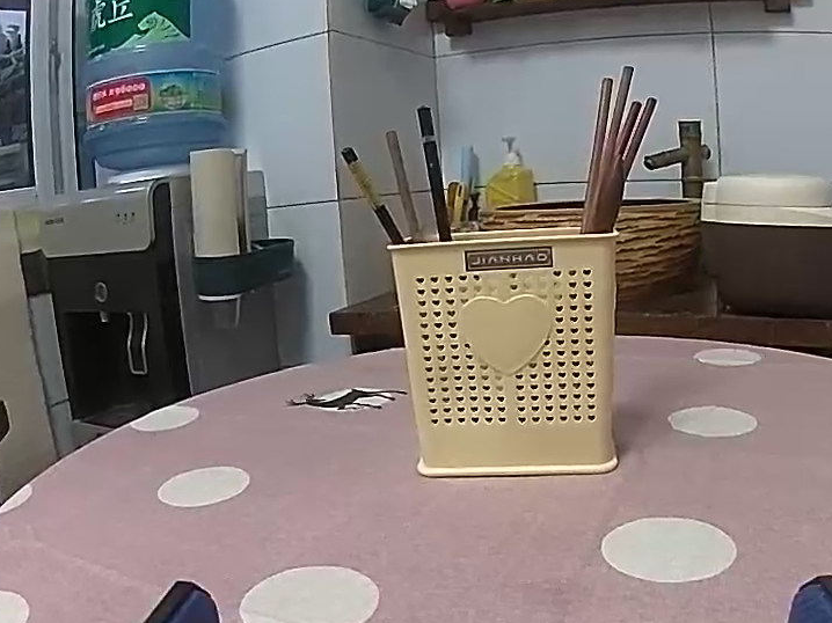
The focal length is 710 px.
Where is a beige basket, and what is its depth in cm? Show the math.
Position in the image: (511, 317)
Edges: (503, 232), (509, 474)
Apparent size = sqrt((509 - 503)^2 + (474 - 232)^2) = 242 px
True size ≈ 15.9 cm
Distance from the camera = focal length * true size / apparent size = 710 * 15.9 / 242 = 46.6 cm
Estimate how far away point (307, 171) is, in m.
1.17
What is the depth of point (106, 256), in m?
1.01
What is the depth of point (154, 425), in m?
0.62
